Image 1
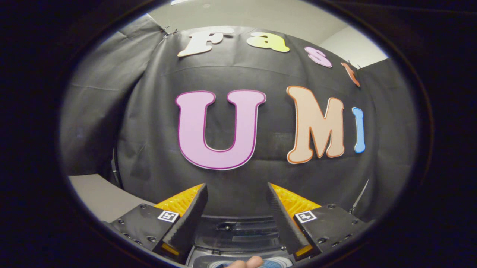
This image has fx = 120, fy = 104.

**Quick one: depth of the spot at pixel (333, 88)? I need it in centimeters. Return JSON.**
{"result_cm": 39.6}

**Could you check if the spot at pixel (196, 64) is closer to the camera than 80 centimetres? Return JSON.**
{"result": true}

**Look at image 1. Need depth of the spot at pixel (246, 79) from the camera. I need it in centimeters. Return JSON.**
{"result_cm": 37.4}

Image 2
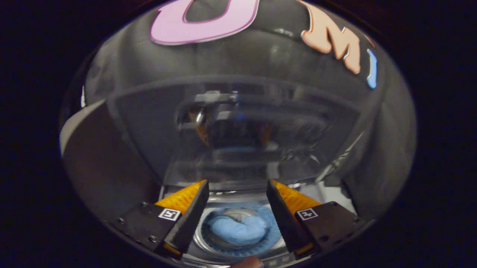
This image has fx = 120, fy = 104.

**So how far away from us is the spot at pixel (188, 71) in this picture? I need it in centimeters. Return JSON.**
{"result_cm": 16.5}

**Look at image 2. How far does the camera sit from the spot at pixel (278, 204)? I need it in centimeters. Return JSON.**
{"result_cm": 10.1}

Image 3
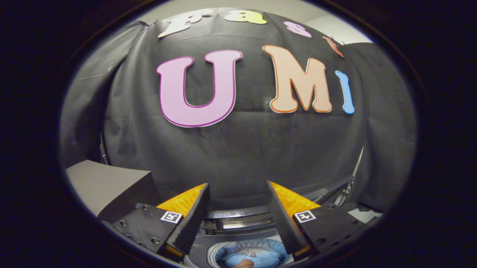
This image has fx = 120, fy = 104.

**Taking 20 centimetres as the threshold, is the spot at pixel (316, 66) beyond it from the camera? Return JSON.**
{"result": true}

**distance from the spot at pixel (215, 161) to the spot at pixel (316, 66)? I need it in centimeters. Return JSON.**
{"result_cm": 62.5}

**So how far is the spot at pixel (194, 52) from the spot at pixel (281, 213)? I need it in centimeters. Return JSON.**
{"result_cm": 52.9}

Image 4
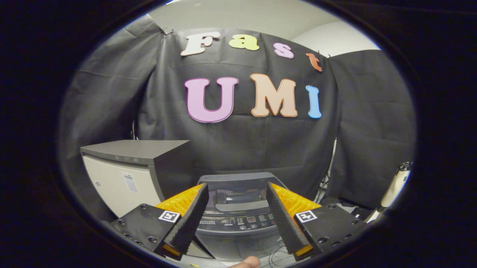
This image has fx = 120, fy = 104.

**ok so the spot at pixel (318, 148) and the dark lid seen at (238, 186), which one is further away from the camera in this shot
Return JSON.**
{"result": "spot at pixel (318, 148)"}

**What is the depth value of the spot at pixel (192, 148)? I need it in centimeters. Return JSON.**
{"result_cm": 63.6}

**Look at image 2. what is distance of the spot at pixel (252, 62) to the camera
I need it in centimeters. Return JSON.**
{"result_cm": 16.6}

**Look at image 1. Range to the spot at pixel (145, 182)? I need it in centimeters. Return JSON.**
{"result_cm": 33.6}

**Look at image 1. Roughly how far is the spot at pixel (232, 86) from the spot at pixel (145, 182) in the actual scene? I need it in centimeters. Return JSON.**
{"result_cm": 52.1}

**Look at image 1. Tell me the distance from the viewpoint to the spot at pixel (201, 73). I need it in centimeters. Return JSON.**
{"result_cm": 37.0}

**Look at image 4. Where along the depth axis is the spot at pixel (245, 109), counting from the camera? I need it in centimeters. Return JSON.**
{"result_cm": 65.7}

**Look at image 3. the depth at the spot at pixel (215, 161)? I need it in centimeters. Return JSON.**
{"result_cm": 39.6}

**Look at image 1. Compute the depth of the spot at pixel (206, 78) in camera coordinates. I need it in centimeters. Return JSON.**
{"result_cm": 36.9}

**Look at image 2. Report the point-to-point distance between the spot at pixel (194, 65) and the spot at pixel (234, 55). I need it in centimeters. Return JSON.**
{"result_cm": 7.1}

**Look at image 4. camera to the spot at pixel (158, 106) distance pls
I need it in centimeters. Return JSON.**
{"result_cm": 56.7}

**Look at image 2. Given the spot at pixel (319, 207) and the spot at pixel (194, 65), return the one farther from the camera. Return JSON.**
{"result": "spot at pixel (194, 65)"}

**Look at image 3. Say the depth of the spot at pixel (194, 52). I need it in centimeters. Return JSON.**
{"result_cm": 31.0}

